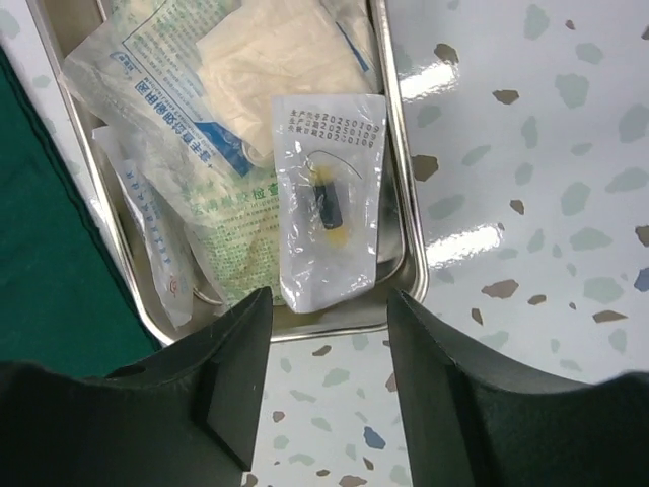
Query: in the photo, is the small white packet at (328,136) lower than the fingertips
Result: No
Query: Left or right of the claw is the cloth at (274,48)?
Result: Left
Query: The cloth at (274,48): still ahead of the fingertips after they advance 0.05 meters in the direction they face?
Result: Yes
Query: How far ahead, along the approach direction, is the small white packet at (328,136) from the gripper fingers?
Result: 80 millimeters
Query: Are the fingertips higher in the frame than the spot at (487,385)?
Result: Yes
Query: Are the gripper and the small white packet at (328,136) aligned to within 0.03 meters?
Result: Yes
